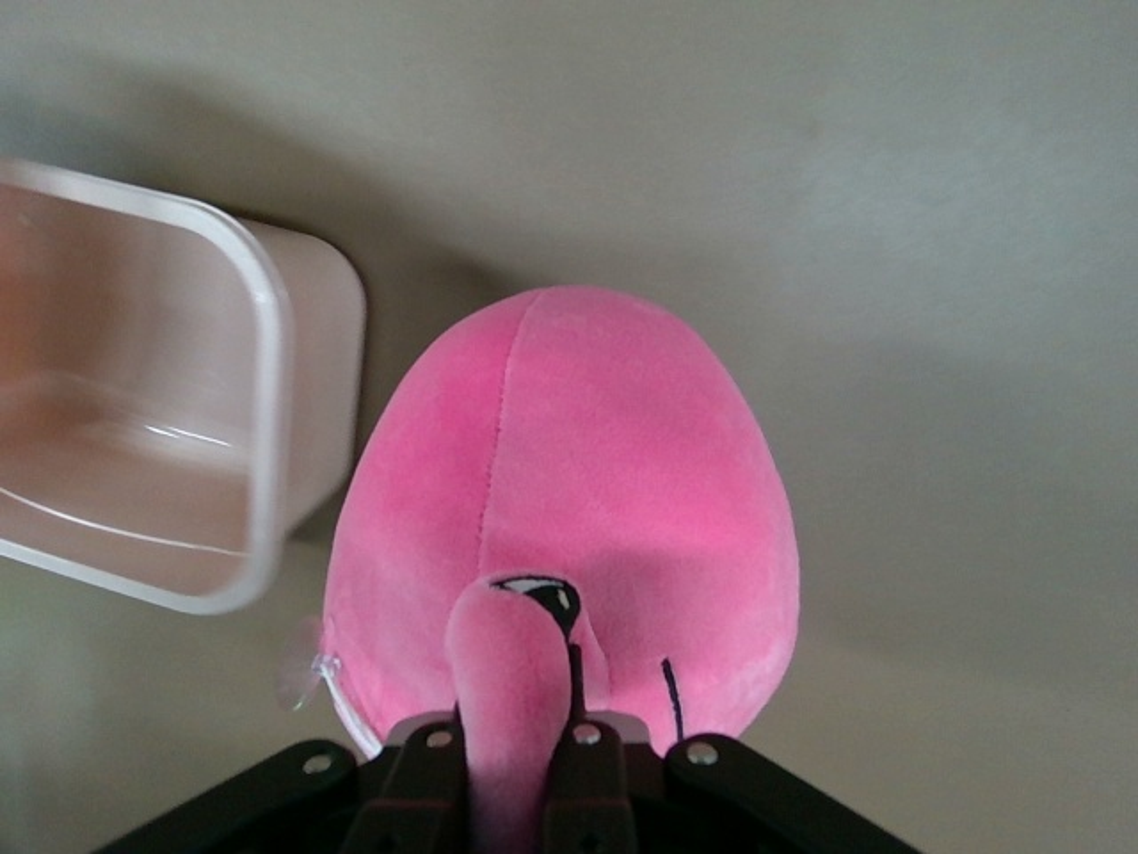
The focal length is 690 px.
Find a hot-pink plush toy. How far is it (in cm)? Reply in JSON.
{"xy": [566, 449], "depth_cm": 17.9}
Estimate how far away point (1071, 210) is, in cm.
37.3
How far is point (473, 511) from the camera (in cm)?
17.2
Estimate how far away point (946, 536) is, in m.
0.44
